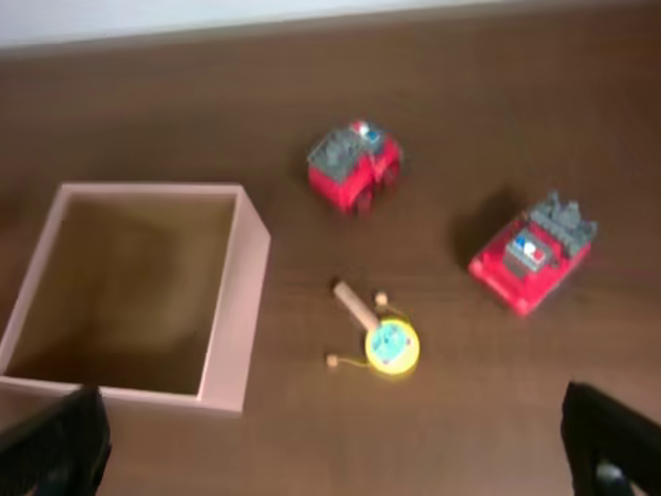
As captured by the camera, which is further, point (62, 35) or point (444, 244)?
point (62, 35)

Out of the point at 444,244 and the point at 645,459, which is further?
the point at 444,244

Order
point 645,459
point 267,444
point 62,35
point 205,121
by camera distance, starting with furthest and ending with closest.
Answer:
1. point 62,35
2. point 205,121
3. point 267,444
4. point 645,459

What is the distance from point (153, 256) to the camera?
0.50m

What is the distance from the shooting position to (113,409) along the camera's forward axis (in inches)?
17.15

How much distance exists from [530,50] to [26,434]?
639 mm

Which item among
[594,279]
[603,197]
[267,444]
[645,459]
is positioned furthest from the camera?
[603,197]

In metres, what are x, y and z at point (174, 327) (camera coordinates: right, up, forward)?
(-0.163, -0.083, 0.463)

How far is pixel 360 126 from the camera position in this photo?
0.45 meters

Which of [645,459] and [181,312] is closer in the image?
[645,459]

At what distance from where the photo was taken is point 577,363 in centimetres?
40.5

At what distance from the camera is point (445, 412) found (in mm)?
401

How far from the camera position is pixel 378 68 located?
22.81 inches

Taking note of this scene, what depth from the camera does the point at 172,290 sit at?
0.48 m

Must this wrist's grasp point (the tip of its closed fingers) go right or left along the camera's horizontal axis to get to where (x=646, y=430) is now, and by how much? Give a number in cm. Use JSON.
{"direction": "right", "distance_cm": 5.0}

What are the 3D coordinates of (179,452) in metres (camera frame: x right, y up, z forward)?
(-0.141, -0.190, 0.412)

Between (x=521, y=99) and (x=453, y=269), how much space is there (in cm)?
23.6

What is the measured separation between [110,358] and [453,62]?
20.93 inches

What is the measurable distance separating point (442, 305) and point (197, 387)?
9.97 inches

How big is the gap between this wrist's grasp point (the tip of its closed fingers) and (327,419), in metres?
0.34

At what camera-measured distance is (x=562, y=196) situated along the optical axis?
0.47 metres

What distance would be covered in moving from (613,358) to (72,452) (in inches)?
17.46

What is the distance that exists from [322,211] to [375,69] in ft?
0.71

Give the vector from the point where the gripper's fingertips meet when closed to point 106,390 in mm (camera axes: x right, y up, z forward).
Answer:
(-174, -78, 251)

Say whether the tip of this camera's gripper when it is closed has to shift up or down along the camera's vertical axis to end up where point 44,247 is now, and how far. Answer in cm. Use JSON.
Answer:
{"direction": "up", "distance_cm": 3.5}

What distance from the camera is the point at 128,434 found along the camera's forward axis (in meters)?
0.42

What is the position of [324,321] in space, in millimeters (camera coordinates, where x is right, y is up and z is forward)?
(-7, -74, 448)
